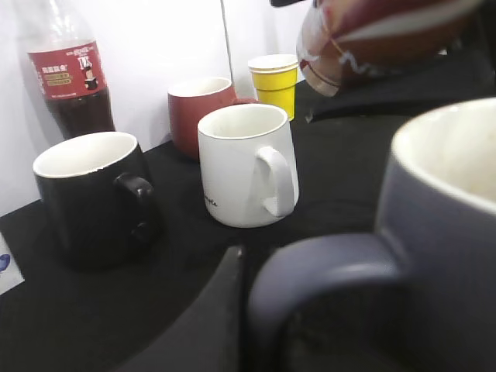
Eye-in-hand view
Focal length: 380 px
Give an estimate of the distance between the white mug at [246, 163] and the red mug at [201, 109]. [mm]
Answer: 155 millimeters
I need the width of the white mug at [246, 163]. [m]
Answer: 0.084 meters
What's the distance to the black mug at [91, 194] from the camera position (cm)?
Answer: 28.4 centimeters
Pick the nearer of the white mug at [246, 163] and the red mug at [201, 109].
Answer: the white mug
